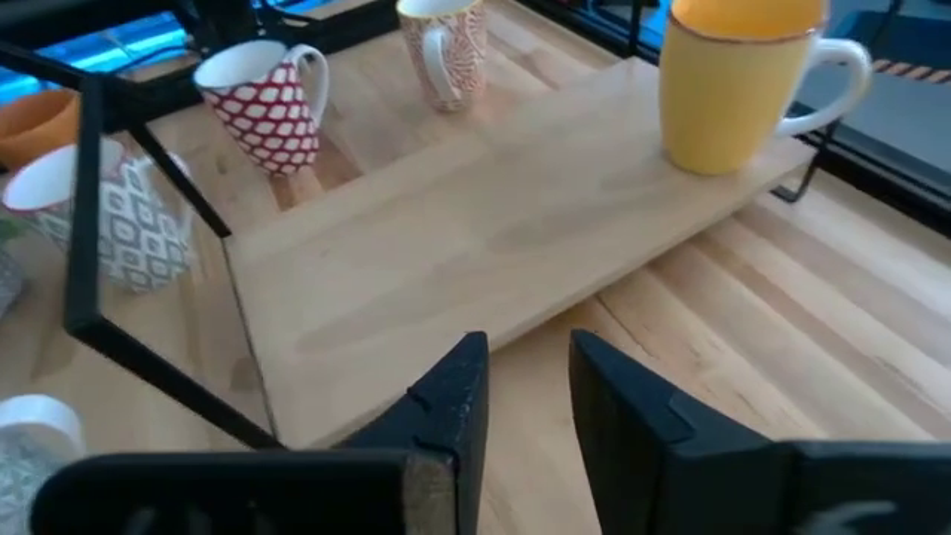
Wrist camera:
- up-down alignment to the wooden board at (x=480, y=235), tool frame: Down 4.1 centimeters
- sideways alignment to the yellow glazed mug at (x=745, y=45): Right 13.0 centimeters
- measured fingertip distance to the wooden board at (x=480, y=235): 23.2 centimeters
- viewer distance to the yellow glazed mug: 25.9 centimeters
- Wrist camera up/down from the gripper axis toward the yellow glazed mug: Up
